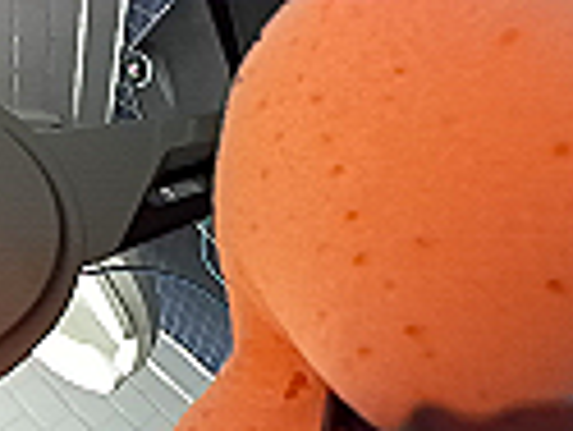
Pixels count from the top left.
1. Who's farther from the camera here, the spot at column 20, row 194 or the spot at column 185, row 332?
I think the spot at column 185, row 332.
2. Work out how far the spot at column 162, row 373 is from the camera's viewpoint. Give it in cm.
Somewhere near 119.0 centimeters.
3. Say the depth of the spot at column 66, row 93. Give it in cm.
114.1 centimeters.
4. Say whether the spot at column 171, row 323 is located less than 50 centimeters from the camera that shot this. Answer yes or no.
No
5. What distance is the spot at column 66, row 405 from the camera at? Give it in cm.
Its depth is about 110.4 centimeters.
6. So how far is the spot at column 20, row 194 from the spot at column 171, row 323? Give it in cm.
Close to 112.8 centimeters.
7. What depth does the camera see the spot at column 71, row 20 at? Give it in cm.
Looks like 111.0 centimeters.
